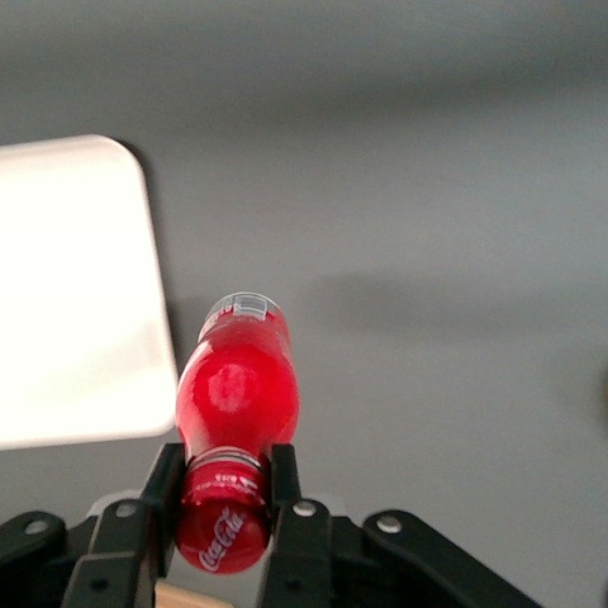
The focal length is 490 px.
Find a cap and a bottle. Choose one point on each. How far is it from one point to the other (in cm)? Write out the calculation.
Cap: at (224, 526), depth: about 13.0 cm
Bottle: at (238, 393), depth: about 17.9 cm
Offset in the image plane: about 2.7 cm
Depth offset = 17.9 - 13.0 = 4.9 cm
Straight-line distance = sqrt(offset in the image plane^2 + depth offset^2) = sqrt(2.7^2 + 4.9^2) = 5.6 cm
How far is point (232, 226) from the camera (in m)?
0.416
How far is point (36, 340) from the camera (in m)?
0.440
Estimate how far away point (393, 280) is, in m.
0.428
